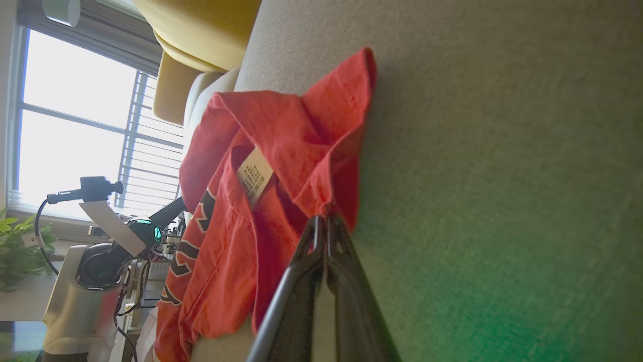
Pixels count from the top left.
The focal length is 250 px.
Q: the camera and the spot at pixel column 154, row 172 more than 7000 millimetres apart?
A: No.
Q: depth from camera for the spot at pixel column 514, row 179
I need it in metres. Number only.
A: 0.073
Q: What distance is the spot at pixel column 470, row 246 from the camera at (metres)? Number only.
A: 0.080
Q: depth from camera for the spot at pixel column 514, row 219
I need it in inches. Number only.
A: 2.8
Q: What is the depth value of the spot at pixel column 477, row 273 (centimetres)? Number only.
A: 7.9
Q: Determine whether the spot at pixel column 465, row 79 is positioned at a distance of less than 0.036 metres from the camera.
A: No.
